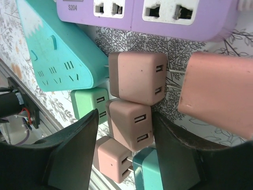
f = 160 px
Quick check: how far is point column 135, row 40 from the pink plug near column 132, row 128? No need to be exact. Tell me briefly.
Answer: Approximately 0.08 meters.
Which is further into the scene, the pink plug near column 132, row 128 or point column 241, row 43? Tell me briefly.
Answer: Looks like the pink plug near column 132, row 128.
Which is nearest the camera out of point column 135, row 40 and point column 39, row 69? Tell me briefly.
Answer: Point column 135, row 40, it seems.
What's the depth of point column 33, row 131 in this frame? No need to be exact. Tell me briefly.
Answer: I'd say 0.46 meters.
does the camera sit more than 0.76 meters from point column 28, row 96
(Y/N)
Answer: N
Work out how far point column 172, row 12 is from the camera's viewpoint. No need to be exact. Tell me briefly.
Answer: Around 0.09 meters.
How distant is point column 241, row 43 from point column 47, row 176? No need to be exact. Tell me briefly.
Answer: About 0.12 meters.
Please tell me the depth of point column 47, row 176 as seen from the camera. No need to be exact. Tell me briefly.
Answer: 0.06 meters, roughly.
